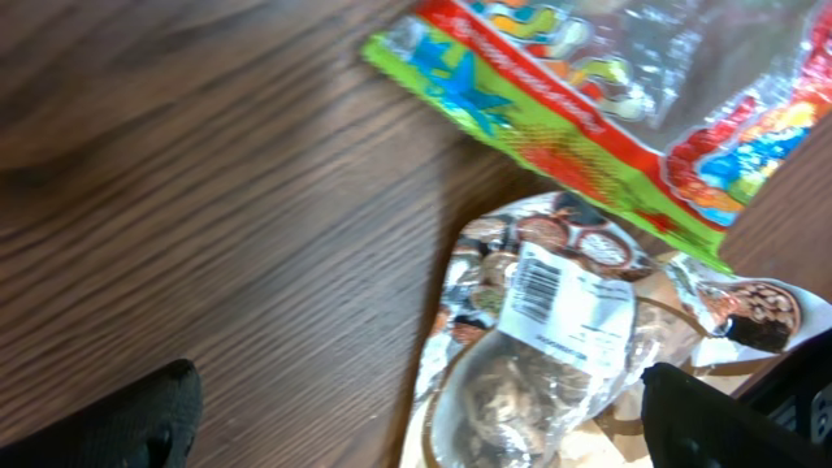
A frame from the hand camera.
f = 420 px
Which way, right or left, should the candy bag at <654, 99> be pushed, as seen from the camera, to bring it to the middle of the picture? left
For the barcode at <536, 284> to stay on its side of the gripper but get farther away, must it move right or left in the camera's view? right
Of the two upright gridlines in a rule-of-thirds overlay, which one, right or left, is closer to the candy bag at <654, 99>? right
